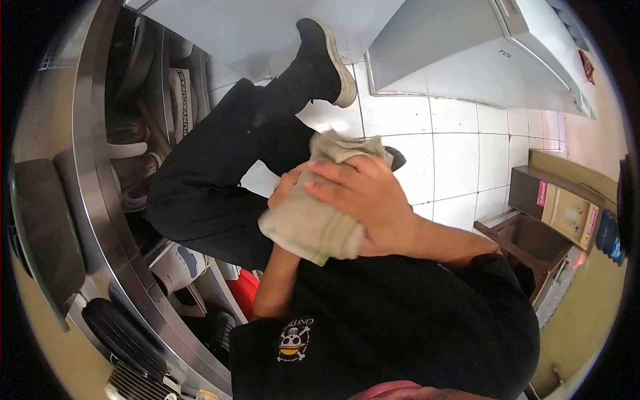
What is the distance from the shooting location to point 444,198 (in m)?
1.05

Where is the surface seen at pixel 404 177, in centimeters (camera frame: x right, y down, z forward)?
(46.0, -16.0, 102.8)

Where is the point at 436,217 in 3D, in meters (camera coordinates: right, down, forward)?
(0.694, 0.060, 1.072)

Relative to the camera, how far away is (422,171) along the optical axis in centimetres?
101.3

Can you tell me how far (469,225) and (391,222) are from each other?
1.33 metres

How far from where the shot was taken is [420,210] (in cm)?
107.1

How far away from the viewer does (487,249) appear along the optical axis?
0.26m

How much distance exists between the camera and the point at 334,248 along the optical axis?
0.19 m

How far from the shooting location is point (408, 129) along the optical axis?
3.013ft

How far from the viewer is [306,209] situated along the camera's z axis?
208 mm

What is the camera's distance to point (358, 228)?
0.667ft

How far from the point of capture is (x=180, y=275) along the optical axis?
466 mm

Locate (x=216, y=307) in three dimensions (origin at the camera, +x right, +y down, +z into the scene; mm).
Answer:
(-379, 372, 623)

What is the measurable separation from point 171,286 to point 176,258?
84 millimetres
